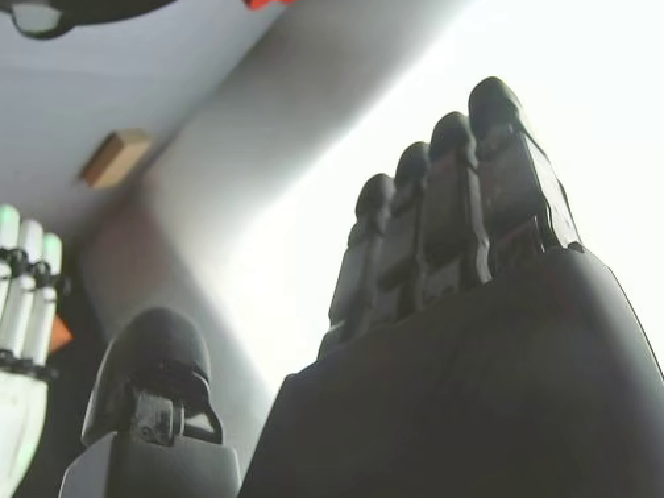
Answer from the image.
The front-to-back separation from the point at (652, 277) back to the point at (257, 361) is 0.153 metres.
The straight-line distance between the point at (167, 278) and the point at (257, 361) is 0.132 metres.
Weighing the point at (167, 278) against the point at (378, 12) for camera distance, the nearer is the point at (378, 12).
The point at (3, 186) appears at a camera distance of 0.331 metres.
